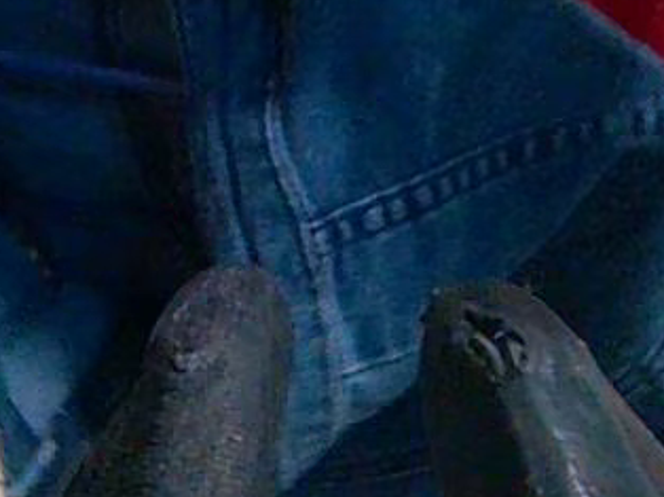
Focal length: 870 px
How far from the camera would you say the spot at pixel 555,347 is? Somewhere near 3.1 inches.
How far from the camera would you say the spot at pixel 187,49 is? Somewhere near 9.3 inches.
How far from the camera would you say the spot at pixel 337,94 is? Somewhere near 9.6 inches.
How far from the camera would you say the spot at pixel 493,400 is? Somewhere near 2.9 inches.
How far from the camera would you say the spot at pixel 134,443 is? Somewhere near 2.6 inches.
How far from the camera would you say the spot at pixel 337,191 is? Somewhere near 9.8 inches.
